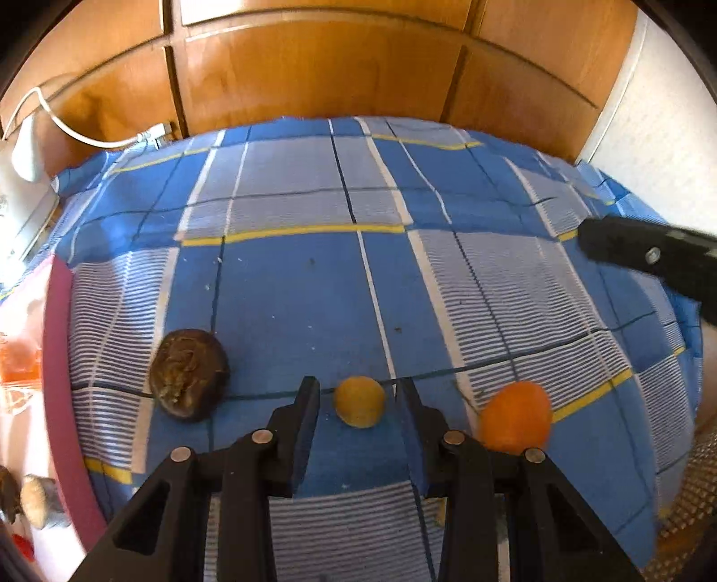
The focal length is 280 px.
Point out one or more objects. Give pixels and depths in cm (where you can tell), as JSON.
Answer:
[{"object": "blue checked cloth", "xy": [314, 287], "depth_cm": 16.1}, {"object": "dark brown wrinkled fruit", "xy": [189, 374], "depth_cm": 10.5}, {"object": "pink-edged tray", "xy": [58, 358]}, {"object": "orange fruit", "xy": [516, 417], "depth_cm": 10.2}, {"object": "small yellow fruit", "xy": [360, 401], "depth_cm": 11.5}]

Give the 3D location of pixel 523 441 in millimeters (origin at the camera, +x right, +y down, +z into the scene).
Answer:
(75, 58, 97)

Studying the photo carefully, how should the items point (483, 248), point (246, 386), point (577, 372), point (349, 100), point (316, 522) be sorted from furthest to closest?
point (349, 100) → point (483, 248) → point (577, 372) → point (246, 386) → point (316, 522)

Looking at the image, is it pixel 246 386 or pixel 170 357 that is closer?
pixel 170 357

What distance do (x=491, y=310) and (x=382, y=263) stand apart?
8.0 centimetres

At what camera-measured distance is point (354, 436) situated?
0.122m

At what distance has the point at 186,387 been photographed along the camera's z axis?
10.2cm

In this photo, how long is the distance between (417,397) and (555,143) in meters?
0.606

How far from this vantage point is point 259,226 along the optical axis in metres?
0.182

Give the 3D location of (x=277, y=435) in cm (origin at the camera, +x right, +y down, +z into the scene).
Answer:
(-2.4, 3.8, 7.6)

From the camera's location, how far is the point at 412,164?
246mm

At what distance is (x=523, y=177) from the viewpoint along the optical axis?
251 mm

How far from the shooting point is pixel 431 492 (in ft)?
0.211

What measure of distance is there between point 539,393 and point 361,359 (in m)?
0.093

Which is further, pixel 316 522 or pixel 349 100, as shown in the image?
pixel 349 100

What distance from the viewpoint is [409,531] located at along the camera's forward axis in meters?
0.098

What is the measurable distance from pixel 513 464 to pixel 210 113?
446mm

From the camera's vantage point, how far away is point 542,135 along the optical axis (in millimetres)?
360
